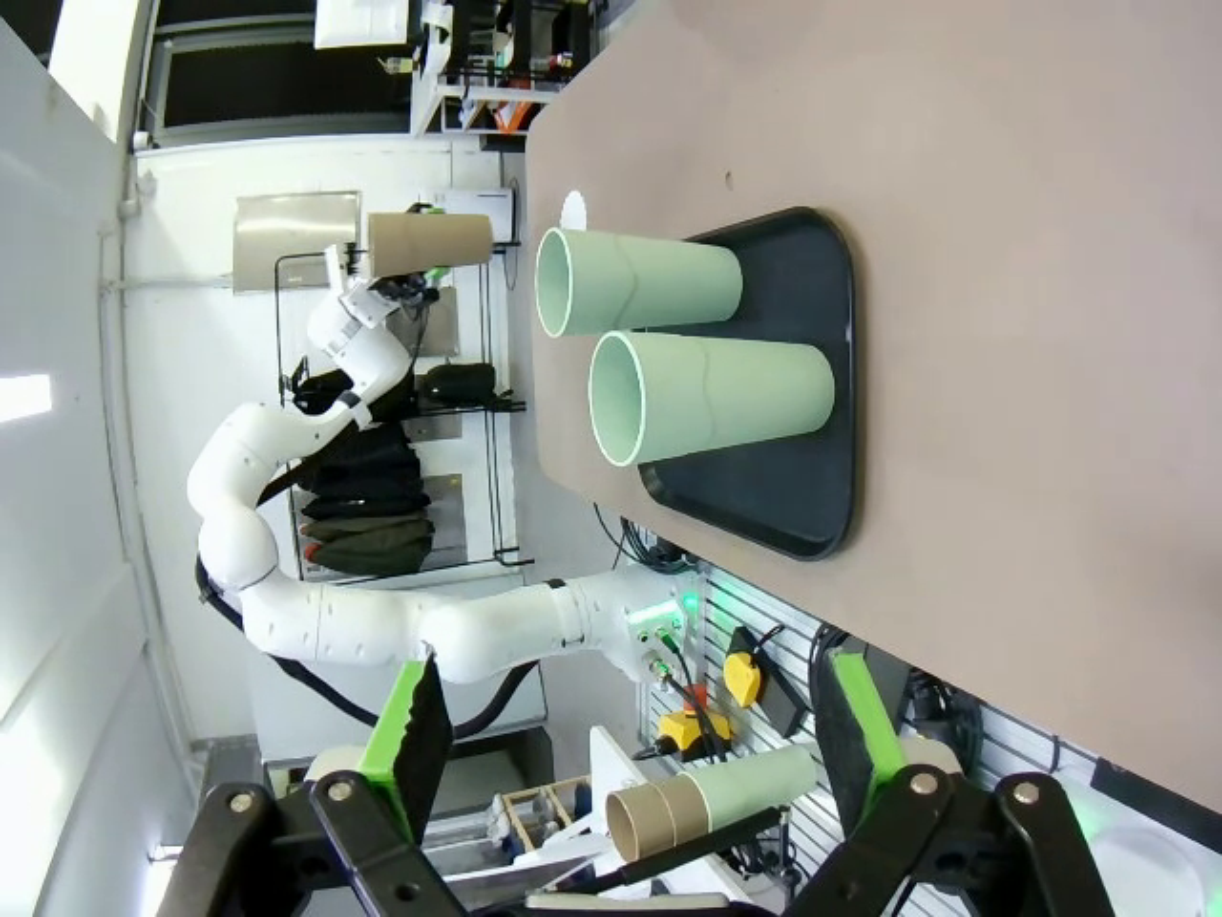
Tell me if the pale green cup located at (x=673, y=396) would slide into a 10 cm opening without touching the sides. Write 1 for yes and 0 for no. 1
Measure longest side of the pale green cup located at (x=673, y=396). ~17.3 cm
Who is nearer to the camera, the pale green cup located at (x=673, y=396) or the tray located at (x=778, y=495)? the pale green cup
